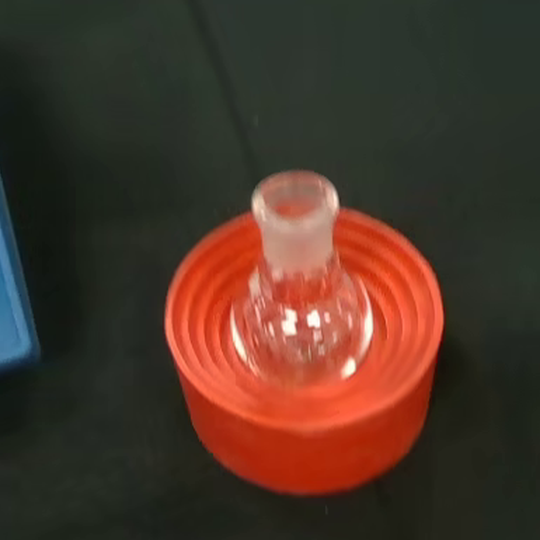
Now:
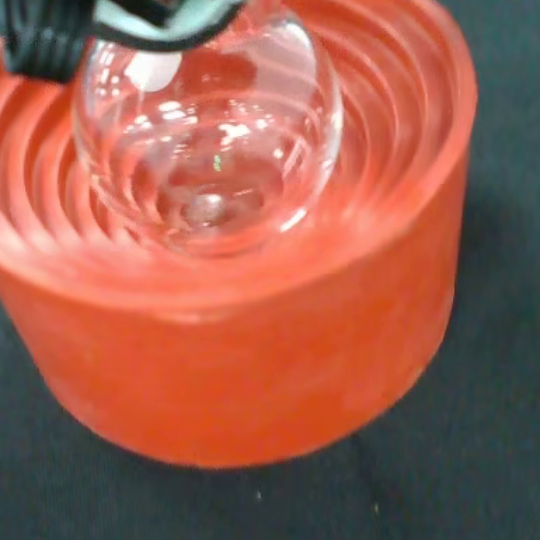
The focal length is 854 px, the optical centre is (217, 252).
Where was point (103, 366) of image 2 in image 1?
[255, 447]
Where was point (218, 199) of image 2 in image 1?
[310, 360]
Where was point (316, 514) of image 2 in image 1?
[354, 521]
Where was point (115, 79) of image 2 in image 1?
[262, 299]
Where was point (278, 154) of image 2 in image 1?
[342, 339]
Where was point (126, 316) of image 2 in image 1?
[277, 430]
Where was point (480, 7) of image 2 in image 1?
[447, 207]
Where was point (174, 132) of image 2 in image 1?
[290, 326]
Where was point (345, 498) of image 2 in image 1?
[369, 513]
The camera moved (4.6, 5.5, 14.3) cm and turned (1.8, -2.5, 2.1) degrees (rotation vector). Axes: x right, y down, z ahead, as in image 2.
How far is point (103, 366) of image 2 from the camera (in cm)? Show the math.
In image 1: (255, 447)
Lens distortion: small
With the camera's turn undone = (255, 447) rotated by (-1.8, 2.5, -2.1) degrees = (301, 474)
Parallax in x = 301 - 103 = 198 px
Pixels from centre = 301 - 217 = 84 px
Depth = (focal length × move right - pixels from centre × move ahead) / parallax = (854 × 4.6 - 84 × 14.3) / 198 = (3928.4 - 1201.2) / 198 = 2727.2 / 198 = 13.8 cm
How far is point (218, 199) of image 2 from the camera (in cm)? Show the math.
In image 1: (310, 360)
Lens distortion: small
With the camera's turn undone = (310, 360) rotated by (-1.8, 2.5, -2.1) degrees = (353, 384)
Parallax in y = 384 - 199 = 185 px
Pixels from centre = 384 - 252 = 132 px
Depth = (focal length × move down - pixels from centre × move ahead) / parallax = (854 × 5.5 - 132 × 14.3) / 185 = (4697 - 1887.6) / 185 = 2809.4 / 185 = 15.2 cm
